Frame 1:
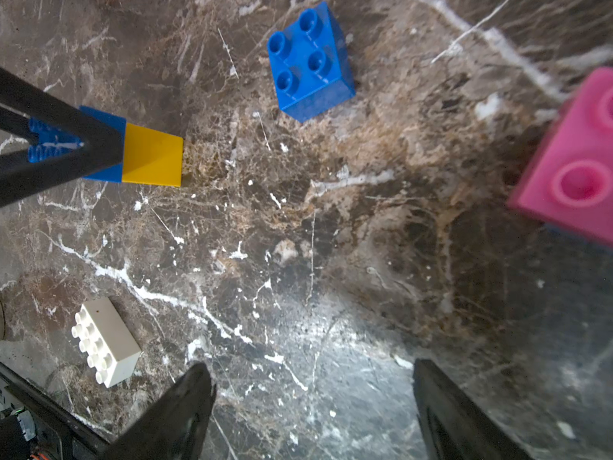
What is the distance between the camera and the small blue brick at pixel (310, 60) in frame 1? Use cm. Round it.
11 cm
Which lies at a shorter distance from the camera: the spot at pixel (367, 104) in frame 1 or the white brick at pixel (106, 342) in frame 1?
The spot at pixel (367, 104) in frame 1
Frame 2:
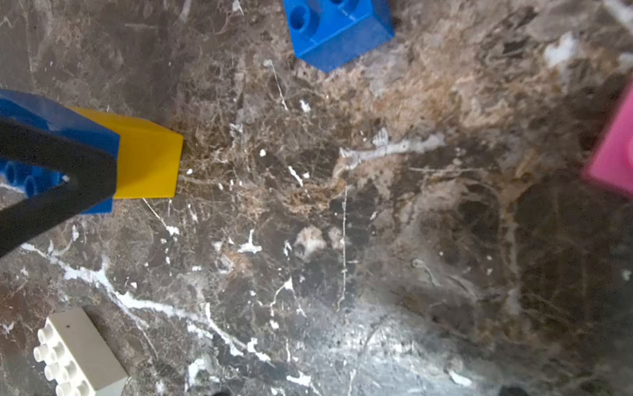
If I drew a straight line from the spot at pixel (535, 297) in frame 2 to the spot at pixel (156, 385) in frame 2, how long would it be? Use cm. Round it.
22 cm
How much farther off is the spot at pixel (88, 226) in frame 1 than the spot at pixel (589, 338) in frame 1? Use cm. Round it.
17 cm
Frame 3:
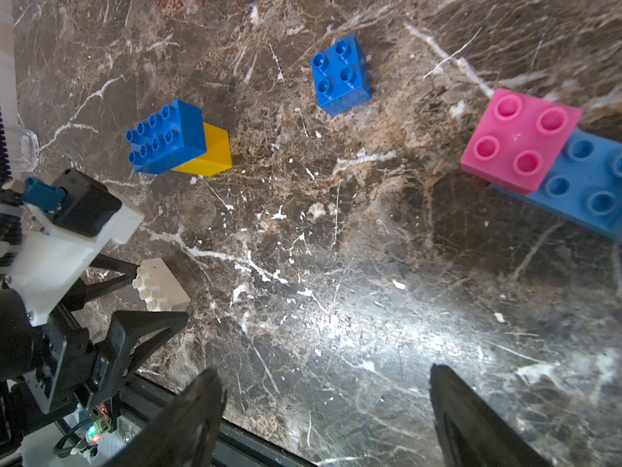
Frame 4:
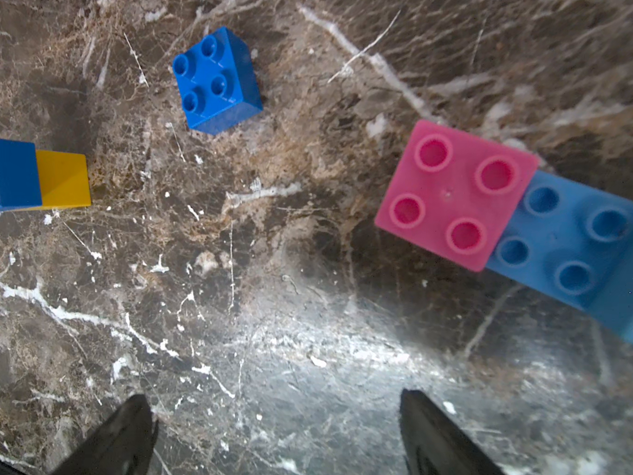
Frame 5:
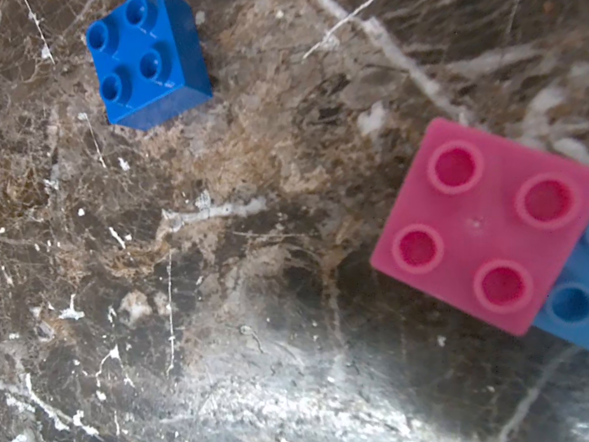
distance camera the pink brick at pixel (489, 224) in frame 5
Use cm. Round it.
9 cm
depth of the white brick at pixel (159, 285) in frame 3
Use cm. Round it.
28 cm
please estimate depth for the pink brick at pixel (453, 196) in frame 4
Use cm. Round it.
9 cm
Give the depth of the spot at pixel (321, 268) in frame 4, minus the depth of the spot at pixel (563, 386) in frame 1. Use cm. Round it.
6 cm
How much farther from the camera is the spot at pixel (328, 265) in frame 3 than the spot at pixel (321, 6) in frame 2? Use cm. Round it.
8 cm
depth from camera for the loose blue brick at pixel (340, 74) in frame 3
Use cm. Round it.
16 cm
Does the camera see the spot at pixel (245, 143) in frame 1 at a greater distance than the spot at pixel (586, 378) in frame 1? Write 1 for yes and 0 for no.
1
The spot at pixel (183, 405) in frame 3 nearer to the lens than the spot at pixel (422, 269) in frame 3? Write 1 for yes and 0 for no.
1
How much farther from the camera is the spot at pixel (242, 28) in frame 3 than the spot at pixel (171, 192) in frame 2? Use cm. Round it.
4 cm
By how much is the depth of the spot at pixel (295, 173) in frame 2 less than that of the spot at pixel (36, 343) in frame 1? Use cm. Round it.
20 cm
